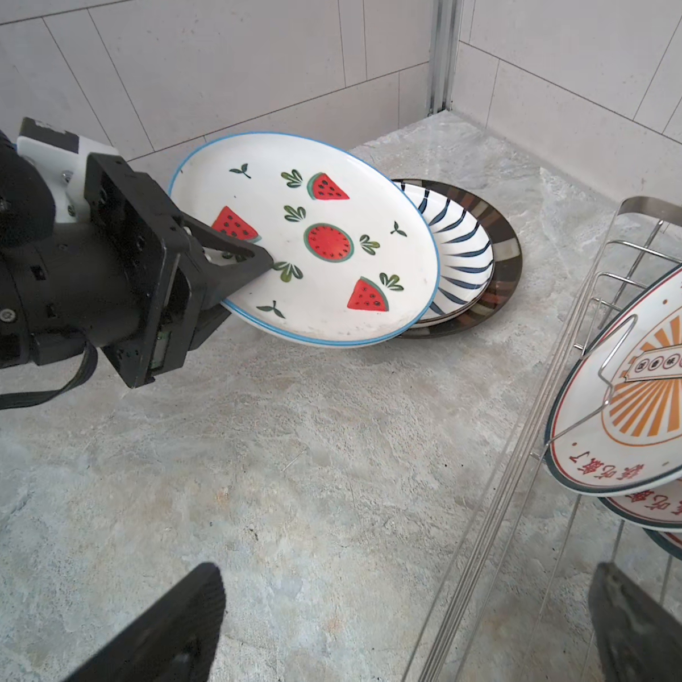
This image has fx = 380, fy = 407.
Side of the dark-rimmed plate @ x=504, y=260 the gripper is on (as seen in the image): left
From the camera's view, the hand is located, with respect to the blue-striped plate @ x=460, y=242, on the left.
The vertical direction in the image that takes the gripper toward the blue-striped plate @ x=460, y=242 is up.
